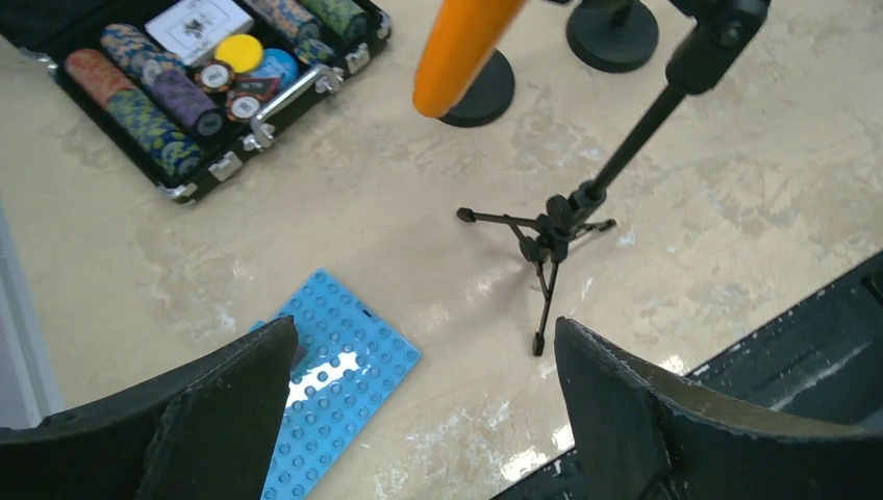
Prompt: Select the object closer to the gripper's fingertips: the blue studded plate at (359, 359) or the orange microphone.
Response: the orange microphone

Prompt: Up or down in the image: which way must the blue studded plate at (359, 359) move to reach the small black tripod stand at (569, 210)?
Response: up

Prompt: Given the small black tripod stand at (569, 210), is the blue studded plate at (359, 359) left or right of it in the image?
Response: left

